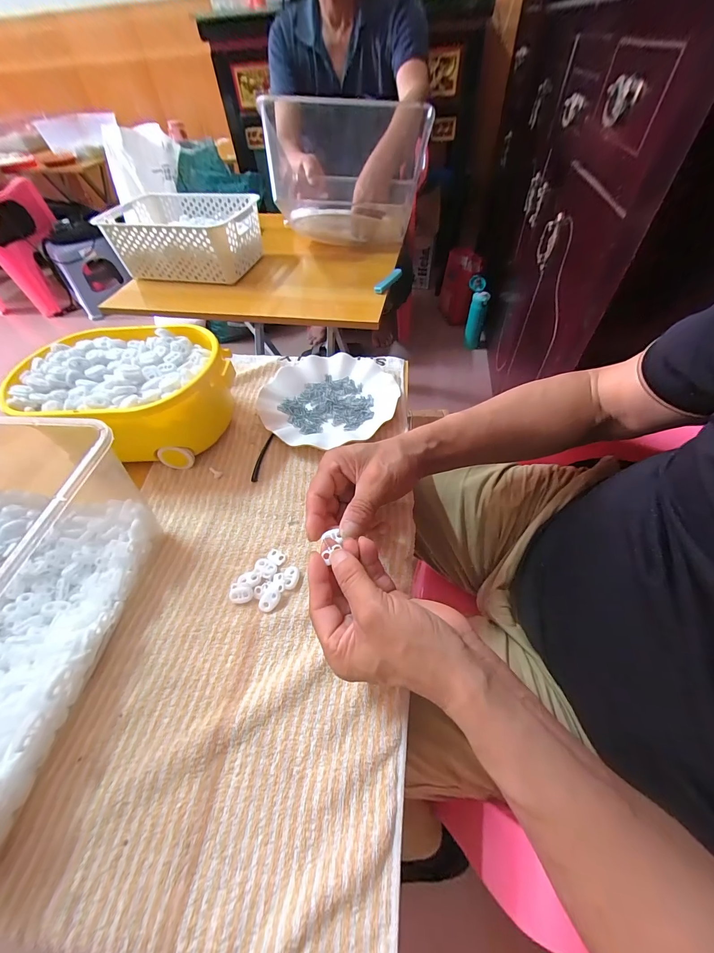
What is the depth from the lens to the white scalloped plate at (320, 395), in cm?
47.5
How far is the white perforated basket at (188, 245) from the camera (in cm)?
76.4
